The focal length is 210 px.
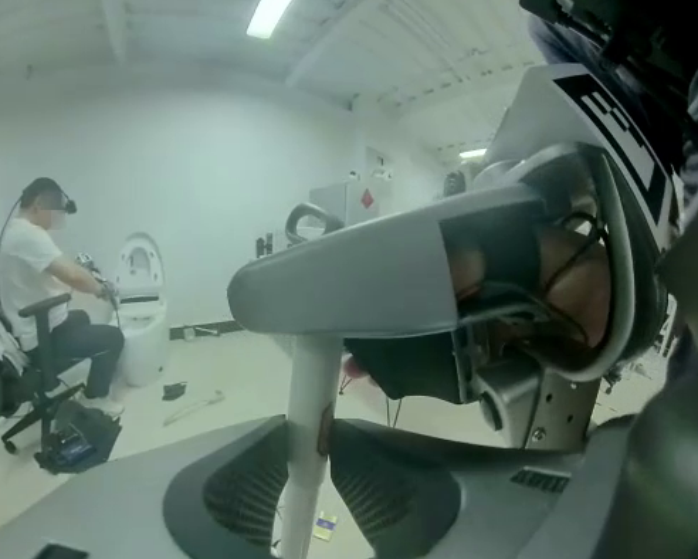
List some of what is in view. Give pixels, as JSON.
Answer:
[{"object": "white pole", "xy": [309, 416]}]

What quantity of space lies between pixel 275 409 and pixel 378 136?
3.175 m

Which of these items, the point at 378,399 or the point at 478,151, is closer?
the point at 378,399

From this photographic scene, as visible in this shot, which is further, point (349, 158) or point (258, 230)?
point (349, 158)

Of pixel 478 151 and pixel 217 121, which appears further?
pixel 478 151

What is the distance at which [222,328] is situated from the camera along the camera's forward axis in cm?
186.7

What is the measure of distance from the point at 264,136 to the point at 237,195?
0.690 meters

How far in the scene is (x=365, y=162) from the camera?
254.2 centimetres

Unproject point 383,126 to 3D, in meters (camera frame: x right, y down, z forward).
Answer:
(0.534, -2.070, 2.681)

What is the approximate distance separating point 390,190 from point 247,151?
1868 mm

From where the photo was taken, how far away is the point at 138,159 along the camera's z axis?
118.0 centimetres

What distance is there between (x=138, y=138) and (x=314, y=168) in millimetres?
1783

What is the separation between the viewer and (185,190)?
1503 mm

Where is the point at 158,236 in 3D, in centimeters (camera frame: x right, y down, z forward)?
(-161.1, -42.9, 140.1)

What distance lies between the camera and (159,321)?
3.591 ft

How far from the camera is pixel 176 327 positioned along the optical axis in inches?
61.90

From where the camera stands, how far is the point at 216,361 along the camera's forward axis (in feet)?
4.583

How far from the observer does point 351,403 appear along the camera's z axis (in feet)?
3.953
